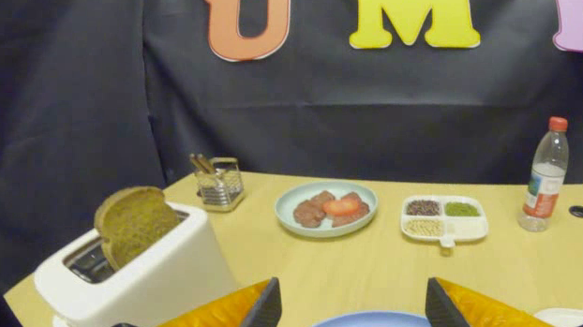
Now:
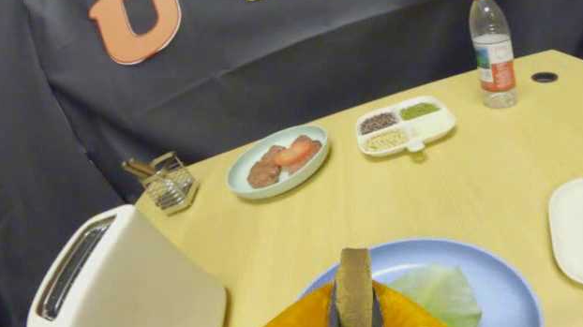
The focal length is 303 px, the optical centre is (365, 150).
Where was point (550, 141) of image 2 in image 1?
[555, 270]
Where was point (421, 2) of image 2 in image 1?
[505, 102]
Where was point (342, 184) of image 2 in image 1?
[374, 250]
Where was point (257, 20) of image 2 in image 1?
[352, 68]
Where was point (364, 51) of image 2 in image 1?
[438, 131]
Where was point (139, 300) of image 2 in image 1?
[182, 297]
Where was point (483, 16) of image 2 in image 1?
[551, 147]
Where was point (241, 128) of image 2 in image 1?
[299, 159]
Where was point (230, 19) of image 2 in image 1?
[329, 57]
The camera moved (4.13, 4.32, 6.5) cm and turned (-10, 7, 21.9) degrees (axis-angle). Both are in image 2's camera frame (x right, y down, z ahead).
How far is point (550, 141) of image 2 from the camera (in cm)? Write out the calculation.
Match in image 1: (555, 270)
Lens distortion: too large to triangulate
Estimated depth: about 35.0 cm
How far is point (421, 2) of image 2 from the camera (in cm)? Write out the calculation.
Match in image 1: (505, 102)
Lens distortion: too large to triangulate
Estimated depth: about 67.5 cm
